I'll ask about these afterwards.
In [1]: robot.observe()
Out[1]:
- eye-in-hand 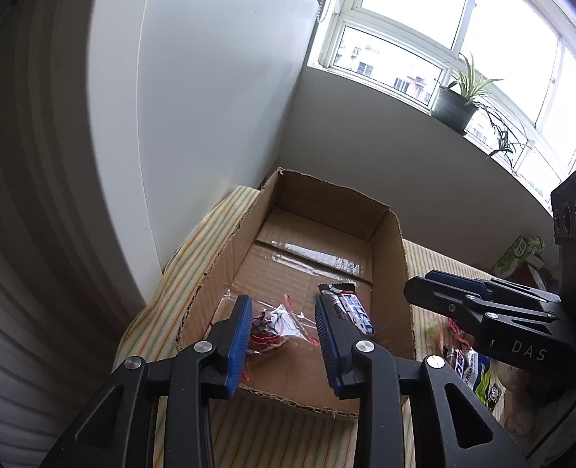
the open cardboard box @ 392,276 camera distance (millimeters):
235
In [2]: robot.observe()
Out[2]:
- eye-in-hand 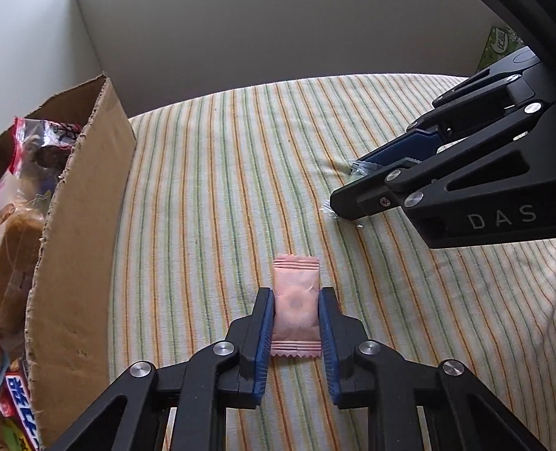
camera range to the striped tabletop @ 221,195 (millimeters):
147
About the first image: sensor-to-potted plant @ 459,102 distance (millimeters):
498
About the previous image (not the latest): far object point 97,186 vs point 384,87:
point 384,87
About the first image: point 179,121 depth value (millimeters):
156
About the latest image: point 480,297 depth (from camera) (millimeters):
108
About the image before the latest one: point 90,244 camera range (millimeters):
129
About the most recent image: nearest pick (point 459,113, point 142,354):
point 459,113
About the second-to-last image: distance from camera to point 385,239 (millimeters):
289
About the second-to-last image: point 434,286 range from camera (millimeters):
144
